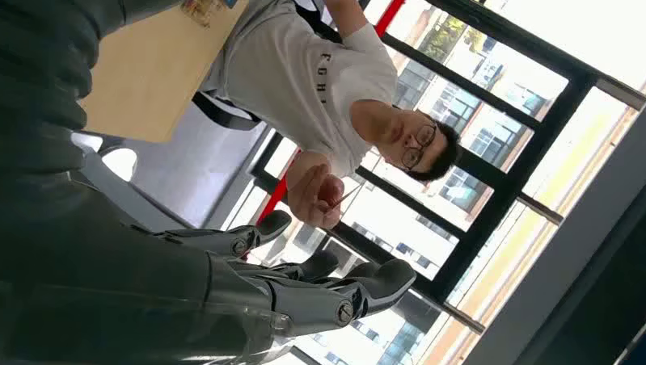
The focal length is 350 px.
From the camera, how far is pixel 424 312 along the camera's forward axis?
11.175 feet

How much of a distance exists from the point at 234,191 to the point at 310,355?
76.76 inches

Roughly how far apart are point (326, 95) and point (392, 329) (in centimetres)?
306.0

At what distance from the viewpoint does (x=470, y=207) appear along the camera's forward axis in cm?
323.2

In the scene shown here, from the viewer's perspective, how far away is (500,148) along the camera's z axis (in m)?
3.05

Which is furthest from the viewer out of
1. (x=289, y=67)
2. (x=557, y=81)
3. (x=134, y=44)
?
(x=557, y=81)

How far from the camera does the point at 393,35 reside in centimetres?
318.6

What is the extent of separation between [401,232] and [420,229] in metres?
0.18

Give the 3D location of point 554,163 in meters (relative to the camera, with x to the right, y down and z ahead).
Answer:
(2.002, -0.164, 3.013)

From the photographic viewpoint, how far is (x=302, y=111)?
1.11 metres

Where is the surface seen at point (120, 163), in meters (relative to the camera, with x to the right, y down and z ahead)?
(-1.087, -0.102, 1.843)

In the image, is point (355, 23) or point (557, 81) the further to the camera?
point (557, 81)

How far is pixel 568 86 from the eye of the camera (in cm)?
287.0

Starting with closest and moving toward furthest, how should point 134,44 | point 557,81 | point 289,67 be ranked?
point 134,44 < point 289,67 < point 557,81

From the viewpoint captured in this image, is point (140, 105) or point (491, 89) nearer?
point (140, 105)

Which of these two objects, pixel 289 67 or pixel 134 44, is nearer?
pixel 134 44

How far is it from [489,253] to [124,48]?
339.1 centimetres

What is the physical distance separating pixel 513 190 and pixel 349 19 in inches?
102.04

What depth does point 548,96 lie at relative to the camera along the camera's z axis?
2911 mm

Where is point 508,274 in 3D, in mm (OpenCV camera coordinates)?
(1707, 843, 3191)

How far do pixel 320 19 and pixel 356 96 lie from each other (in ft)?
1.44

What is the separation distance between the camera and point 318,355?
3709mm

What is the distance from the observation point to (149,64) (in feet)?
2.04
